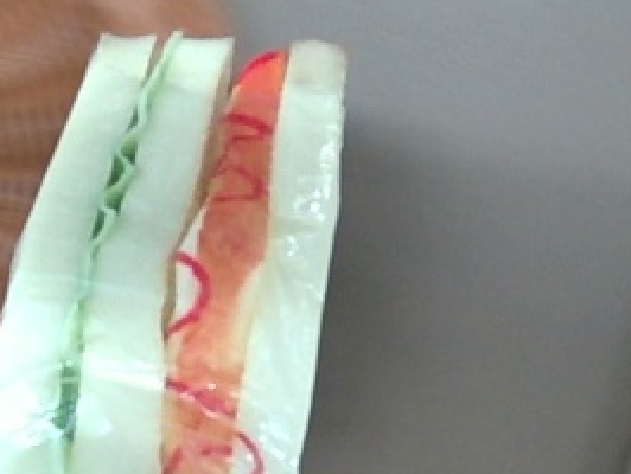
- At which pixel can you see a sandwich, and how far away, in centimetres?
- [157, 420], 13.0 cm
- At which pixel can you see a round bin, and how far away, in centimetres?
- I can't spot any round bin.
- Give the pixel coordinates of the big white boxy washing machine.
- I don't see any big white boxy washing machine in this image.
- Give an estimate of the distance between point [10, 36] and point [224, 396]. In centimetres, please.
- I get 20.0 cm.
